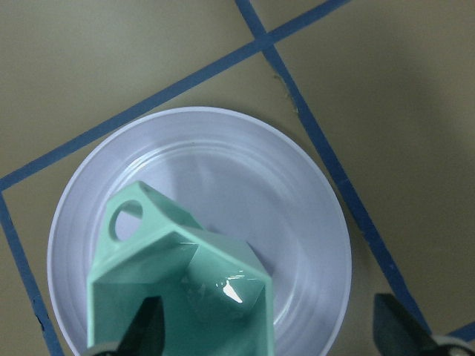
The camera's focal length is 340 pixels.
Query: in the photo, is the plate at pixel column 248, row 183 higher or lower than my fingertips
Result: higher
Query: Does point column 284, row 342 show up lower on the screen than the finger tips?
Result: yes
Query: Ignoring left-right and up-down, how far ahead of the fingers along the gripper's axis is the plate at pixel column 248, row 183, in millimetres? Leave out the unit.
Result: 83
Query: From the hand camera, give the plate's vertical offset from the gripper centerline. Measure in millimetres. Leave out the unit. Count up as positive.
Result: +45
